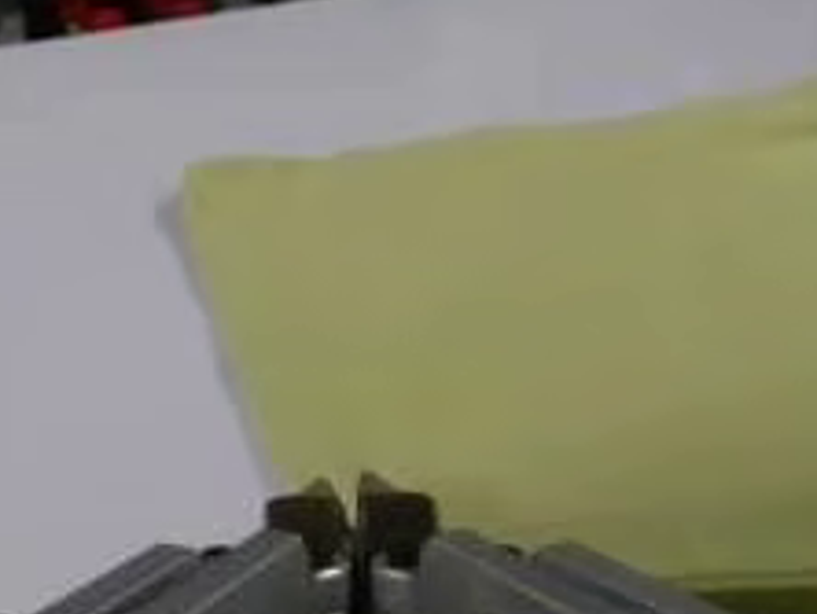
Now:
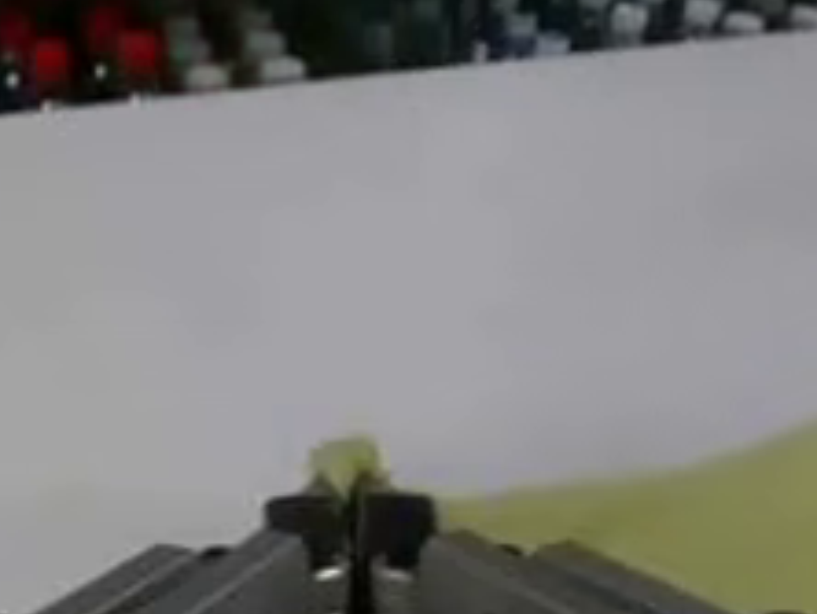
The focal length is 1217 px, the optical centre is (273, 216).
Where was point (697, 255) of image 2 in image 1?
[625, 115]
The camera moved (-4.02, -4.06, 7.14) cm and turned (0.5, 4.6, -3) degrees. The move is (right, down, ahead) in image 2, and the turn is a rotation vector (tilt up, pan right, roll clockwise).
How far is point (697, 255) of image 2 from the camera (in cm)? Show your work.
In image 1: (625, 115)
Lens distortion: small
Corrected for the turn = (625, 115) rotated by (-0.5, -4.6, 3) degrees = (526, 143)
Disparity in x = 526 - 697 = -171 px
Pixels from centre = 526 - 273 = 253 px
Depth = (focal length * move right - pixels from centre * move ahead) / disparity = (1217 * (-4.02) - 253 * 7.14) / (-171) = (-4892.34 - 1806.42) / (-171) = -6698.76 / (-171) = 39.2 cm
